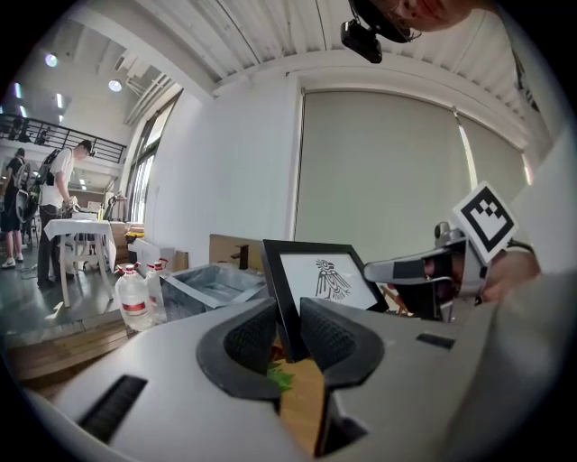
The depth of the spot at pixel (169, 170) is 1.461 meters.
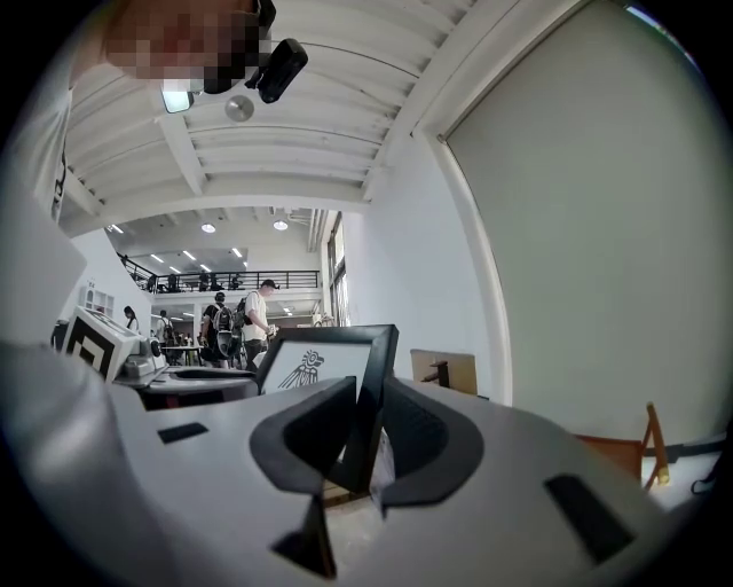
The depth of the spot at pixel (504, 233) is 0.796 meters.
